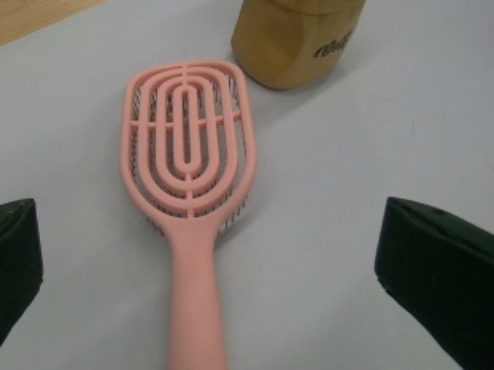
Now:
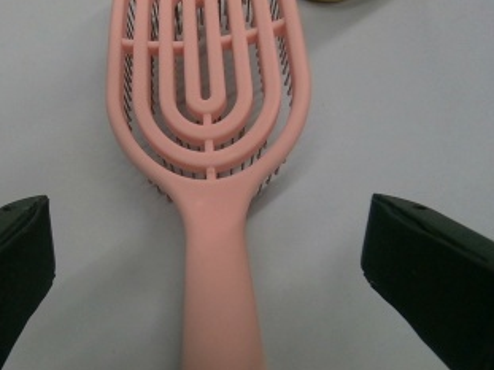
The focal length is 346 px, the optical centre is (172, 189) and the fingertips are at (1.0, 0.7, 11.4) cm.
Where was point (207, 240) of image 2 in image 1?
[187, 262]
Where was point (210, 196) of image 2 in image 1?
[189, 230]
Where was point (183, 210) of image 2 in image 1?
[171, 240]
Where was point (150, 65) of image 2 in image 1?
[149, 138]
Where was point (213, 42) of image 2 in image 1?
[193, 124]
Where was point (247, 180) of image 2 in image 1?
[216, 218]
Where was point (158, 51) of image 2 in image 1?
[155, 129]
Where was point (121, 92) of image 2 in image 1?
[129, 157]
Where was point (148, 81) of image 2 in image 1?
[148, 150]
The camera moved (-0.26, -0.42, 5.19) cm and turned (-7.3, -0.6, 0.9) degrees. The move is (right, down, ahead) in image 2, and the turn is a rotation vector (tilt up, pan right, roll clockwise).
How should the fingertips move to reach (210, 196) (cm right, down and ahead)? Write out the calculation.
Same point in image 1: (189, 230)
Lens distortion: small
Corrected for the turn = (189, 230) rotated by (7.3, 0.6, -0.9) degrees = (193, 185)
Disparity in x = 193 − 210 = -17 px
Pixels from centre = 193 − 172 = 21 px
Depth = (focal length × move right − pixels from centre × move ahead) ÷ disparity = (346 × (-0.26) − 21 × 5.19) ÷ (-17) = (-89.96 − 108.99) ÷ (-17) = -198.95 ÷ (-17) = 11.7 cm
Right of the camera = (x − centre x) × depth ÷ focal length = (210 − 172) × 11.7 ÷ 346 = 1.3 cm
Down from the camera = (y − centre y) × depth ÷ focal length = (196 − 189) × 11.7 ÷ 346 = 0.2 cm
Offset = (right, down, depth) − fingertips = (1.3, 0.2, 11.7) − (1.0, 0.7, 11.4) = (0.3, -0.5, 0.3) cm
Is that point where the fingertips would close? yes
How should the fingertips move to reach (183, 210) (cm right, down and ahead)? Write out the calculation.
Same point in image 1: (171, 240)
Lens distortion: small, but there's too little parallax to triangulate reliably
Depth by eye ≈ 11.9 cm
Right of the camera = (x − centre x) × depth ÷ focal length = (183 − 172) × 11.9 ÷ 346 = 0.4 cm
Down from the camera = (y − centre y) × depth ÷ focal length = (210 − 189) × 11.9 ÷ 346 = 0.7 cm
Offset = (right, down, depth) − fingertips = (0.4, 0.7, 11.9) − (1.0, 0.7, 11.4) = (-0.6, 0.0, 0.5) cm
Is that point where the fingertips would close? maybe
